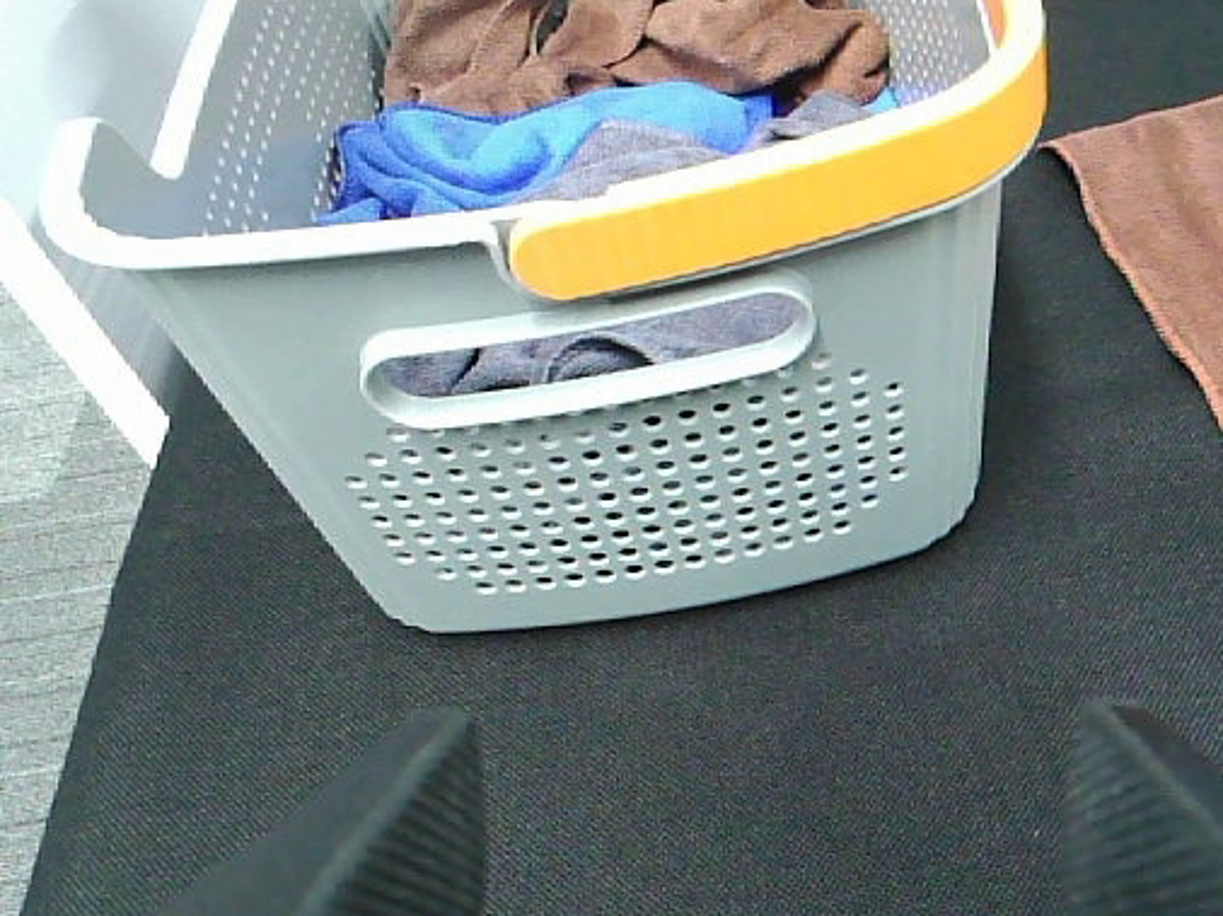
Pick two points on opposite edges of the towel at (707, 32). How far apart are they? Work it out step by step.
True size ≈ 22.1 cm
Edges: (395, 32), (883, 32)
Apparent size = 883 - 395 = 488 px
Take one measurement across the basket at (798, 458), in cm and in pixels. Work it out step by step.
True size ≈ 23.1 cm
Edges: (143, 291), (992, 291)
Apparent size = 992 - 143 = 849 px
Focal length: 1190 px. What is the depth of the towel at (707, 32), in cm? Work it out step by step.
Depth = focal length × true size / apparent size = 1190 × 22.1 / 488 = 53.9 cm
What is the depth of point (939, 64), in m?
0.456
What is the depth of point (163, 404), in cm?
62.6
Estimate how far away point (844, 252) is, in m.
0.312
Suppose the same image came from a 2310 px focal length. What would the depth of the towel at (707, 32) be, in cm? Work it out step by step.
Depth = focal length × true size / apparent size = 2310 × 22.1 / 488 = 104.6 cm
